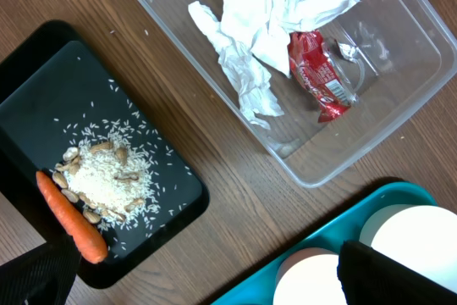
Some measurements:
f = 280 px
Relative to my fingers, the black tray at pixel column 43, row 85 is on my left.
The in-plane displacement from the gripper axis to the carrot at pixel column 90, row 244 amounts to 14 centimetres left and 17 centimetres down.
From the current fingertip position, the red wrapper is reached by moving 12 centimetres right, 2 centimetres up and 25 centimetres forward.
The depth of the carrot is 33 centimetres.
